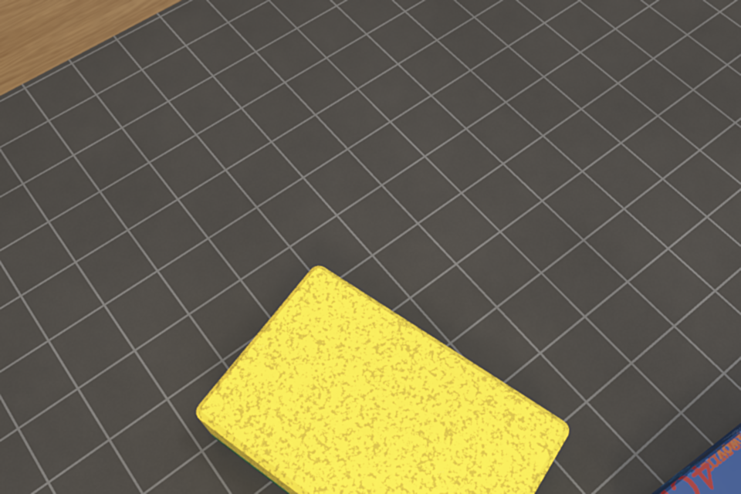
Operator: Need the closer of the spot at pixel (122, 363) and the sponge near (373, 405) to the camera.
Robot: the sponge near (373, 405)
Operator: Need the closer of the spot at pixel (109, 1) and the spot at pixel (350, 460) to the camera.
Robot: the spot at pixel (350, 460)
Operator: So how far away from us is the spot at pixel (337, 437) in this picture?
Robot: 23.6 centimetres
